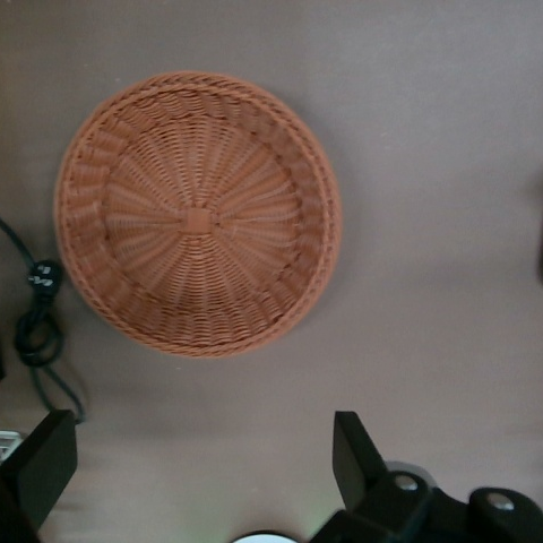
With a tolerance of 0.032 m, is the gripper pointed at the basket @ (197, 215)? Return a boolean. false
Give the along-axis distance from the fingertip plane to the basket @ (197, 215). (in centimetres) 33.4 cm
